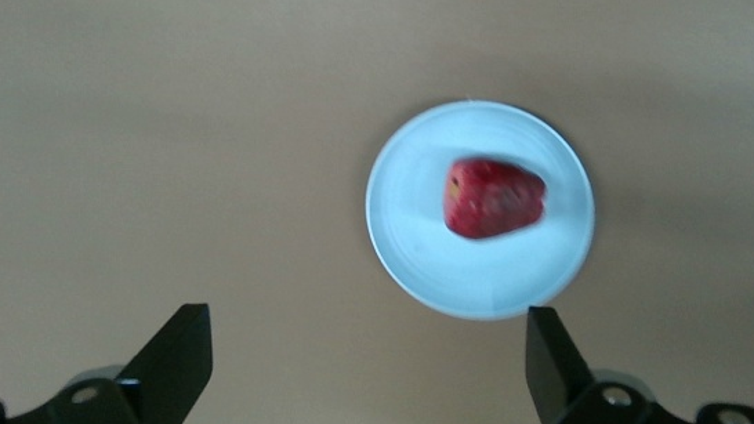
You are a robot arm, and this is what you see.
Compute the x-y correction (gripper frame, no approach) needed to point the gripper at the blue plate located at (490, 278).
Right by 9.3 cm and down by 10.0 cm.
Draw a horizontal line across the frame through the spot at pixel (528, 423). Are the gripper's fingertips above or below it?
Above.
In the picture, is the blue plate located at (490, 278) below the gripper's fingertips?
No.
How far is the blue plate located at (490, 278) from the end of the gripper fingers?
Roughly 35.6 cm.
